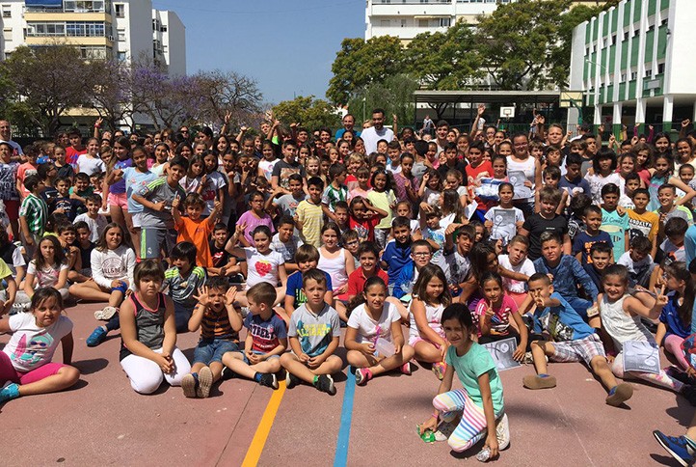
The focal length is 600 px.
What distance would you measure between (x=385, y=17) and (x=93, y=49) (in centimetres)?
3371

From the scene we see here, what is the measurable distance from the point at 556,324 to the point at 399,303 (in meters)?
1.56

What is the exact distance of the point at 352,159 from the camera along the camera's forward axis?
9039 mm

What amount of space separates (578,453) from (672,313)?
93.9 inches

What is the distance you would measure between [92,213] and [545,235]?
6287 millimetres

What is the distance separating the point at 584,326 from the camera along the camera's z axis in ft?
19.2

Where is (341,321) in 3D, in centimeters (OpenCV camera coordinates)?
(-7, 100, 683)

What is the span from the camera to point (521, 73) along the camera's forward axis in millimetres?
56906

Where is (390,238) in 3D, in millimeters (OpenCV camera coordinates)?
(590, 73, 8297)

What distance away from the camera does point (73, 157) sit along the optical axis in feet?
38.2

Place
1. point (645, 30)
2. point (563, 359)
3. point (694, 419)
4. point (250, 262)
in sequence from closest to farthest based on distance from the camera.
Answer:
point (694, 419) → point (563, 359) → point (250, 262) → point (645, 30)

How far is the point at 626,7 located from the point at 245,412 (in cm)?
4506

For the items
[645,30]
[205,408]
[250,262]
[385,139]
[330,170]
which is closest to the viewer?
[205,408]

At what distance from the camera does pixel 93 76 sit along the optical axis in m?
43.8

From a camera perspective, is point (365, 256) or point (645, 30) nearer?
point (365, 256)

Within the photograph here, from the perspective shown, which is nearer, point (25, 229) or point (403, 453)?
point (403, 453)

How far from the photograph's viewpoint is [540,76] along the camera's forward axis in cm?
5691

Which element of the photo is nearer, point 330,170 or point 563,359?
point 563,359

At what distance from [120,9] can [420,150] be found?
6634 cm

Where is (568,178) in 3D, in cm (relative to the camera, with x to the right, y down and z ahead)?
(312, -77, 854)

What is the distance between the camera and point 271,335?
549 centimetres

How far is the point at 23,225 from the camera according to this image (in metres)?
8.43

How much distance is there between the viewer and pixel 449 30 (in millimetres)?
57125
